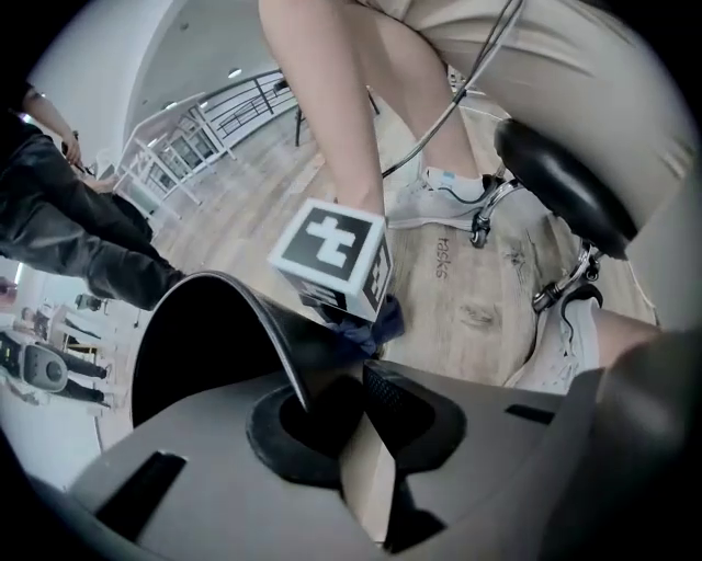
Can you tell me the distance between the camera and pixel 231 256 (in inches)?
19.89

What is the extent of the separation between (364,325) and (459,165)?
1.101ft

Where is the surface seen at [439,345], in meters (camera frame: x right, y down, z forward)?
(0.148, 0.111, 0.251)

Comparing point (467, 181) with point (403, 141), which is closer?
point (467, 181)

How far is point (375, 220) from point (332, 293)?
0.190 ft

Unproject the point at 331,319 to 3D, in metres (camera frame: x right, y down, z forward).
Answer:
(-0.030, 0.059, 0.245)

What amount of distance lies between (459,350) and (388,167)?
0.60m

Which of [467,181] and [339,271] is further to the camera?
[467,181]

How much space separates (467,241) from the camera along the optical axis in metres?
0.32

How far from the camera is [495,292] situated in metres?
0.26

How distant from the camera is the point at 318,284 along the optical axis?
4.04 inches

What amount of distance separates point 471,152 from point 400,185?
24.3 cm

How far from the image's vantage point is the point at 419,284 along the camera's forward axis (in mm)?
305

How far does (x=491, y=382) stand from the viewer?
7.84 inches

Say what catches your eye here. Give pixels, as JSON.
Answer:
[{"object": "trash bin", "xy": [197, 351]}]

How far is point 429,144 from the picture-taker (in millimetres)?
240

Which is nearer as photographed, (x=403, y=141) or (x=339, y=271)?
(x=339, y=271)

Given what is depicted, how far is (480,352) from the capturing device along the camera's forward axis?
226mm
